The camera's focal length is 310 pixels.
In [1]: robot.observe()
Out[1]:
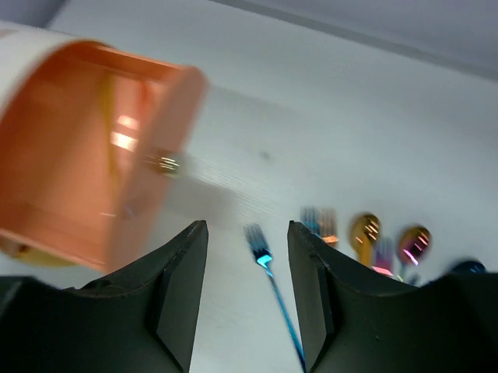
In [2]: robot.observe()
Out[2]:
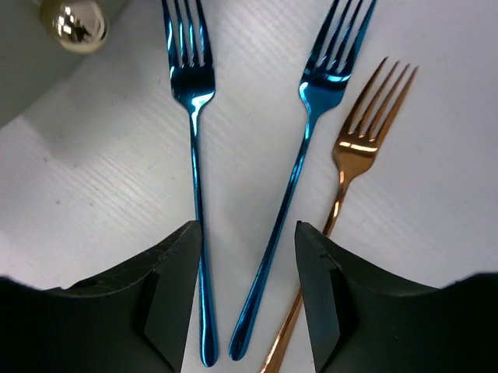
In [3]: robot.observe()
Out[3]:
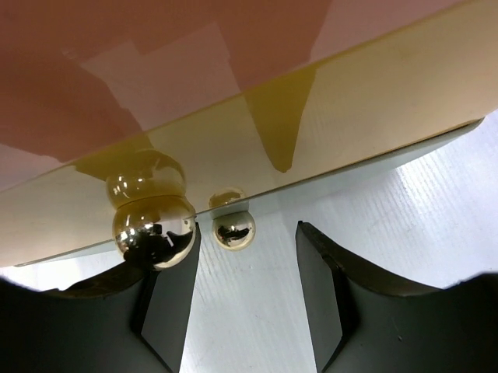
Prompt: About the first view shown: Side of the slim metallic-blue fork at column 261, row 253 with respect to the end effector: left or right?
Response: right

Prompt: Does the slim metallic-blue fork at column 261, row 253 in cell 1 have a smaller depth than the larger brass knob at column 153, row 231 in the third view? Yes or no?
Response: no

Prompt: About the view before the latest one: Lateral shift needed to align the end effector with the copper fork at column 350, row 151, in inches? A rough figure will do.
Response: 2 right

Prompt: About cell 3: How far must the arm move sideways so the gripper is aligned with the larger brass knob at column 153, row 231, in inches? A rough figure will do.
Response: 1 left

